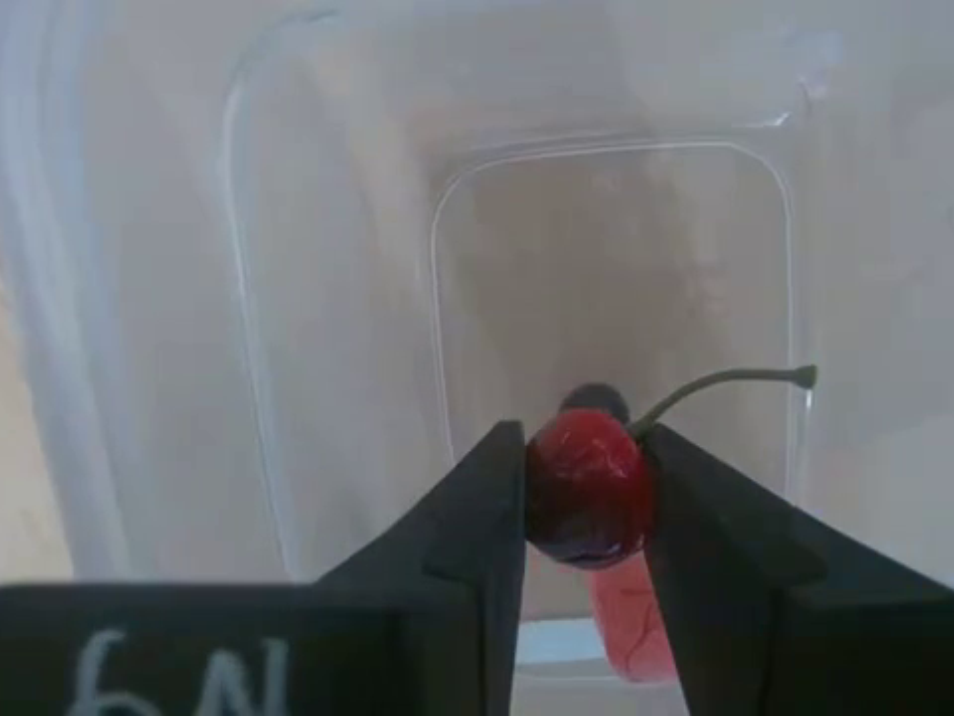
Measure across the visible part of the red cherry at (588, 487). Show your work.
Physical size ≈ 2.3 cm
Edge pixels: (588, 408), (588, 567)
Apparent size = 567 - 408 = 159 px
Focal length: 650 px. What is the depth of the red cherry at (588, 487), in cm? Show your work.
Distance from the camera = focal length * physical size / apparent size = 650 * 2.3 / 159 = 9.4 cm
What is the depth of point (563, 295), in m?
0.134
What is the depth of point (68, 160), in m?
0.130
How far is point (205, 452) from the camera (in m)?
0.144
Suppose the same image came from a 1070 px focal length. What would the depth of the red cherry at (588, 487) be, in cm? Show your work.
Distance from the camera = focal length * physical size / apparent size = 1070 * 2.3 / 159 = 15.5 cm
